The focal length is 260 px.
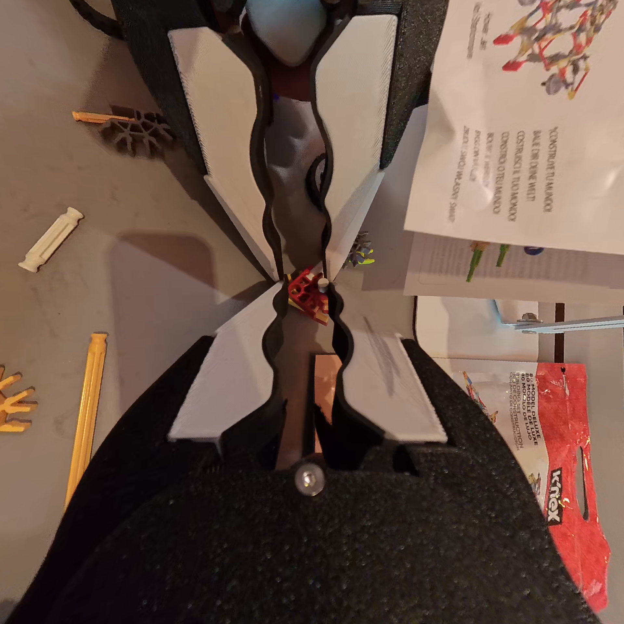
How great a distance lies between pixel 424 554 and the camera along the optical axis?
4.2 cm

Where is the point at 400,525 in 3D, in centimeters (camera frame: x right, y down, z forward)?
(1.5, 3.7, 4.5)

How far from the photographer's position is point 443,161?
6.4 cm

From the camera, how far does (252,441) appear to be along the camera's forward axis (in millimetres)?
68

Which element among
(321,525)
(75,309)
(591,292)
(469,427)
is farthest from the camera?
(75,309)

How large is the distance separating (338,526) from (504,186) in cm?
8.0

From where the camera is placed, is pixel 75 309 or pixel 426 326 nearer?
pixel 75 309

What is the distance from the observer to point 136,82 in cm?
14.0

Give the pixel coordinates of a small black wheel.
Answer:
[317,179]

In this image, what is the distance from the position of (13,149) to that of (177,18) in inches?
4.05

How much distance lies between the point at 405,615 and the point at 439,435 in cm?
3.5

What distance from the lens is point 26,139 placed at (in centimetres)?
11.9

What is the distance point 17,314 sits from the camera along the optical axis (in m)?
0.113

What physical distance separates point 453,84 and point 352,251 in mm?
117

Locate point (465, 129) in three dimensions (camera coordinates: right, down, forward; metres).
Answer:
(0.038, -0.045, 0.065)

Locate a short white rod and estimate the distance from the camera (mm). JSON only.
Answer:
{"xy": [50, 240], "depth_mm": 116}

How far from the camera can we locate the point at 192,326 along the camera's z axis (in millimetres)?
141

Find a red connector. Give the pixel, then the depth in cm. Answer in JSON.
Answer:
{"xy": [302, 292], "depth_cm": 14.9}

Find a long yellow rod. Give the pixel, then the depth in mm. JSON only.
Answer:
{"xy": [87, 405], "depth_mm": 117}

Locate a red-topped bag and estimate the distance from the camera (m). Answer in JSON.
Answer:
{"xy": [574, 473], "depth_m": 0.271}

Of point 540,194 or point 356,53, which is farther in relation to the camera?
point 356,53

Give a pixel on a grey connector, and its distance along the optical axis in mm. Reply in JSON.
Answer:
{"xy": [135, 131], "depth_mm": 138}

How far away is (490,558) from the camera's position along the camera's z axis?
4.2 cm
